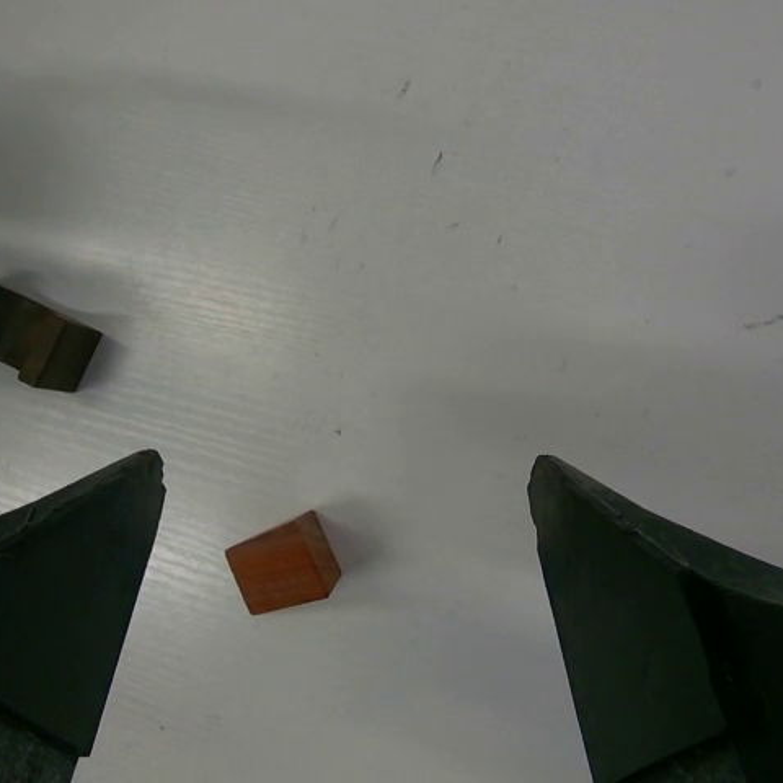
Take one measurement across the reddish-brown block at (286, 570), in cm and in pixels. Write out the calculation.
Real span ~ 3.0 cm
Endpoints: (268, 530), (301, 603)
Span in pixels = sqrt((301 - 268)**2 + (603 - 530)**2) = 80 px
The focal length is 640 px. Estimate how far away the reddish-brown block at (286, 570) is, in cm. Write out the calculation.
Distance from the camera = focal length * real span / span in pixels = 640 * 3.0 / 80 = 24.0 cm
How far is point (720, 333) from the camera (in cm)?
25.8
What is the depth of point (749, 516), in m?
0.25
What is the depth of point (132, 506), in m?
0.13
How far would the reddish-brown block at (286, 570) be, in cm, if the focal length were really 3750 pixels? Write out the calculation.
Distance from the camera = focal length * real span / span in pixels = 3750 * 3.0 / 80 = 140.6 cm
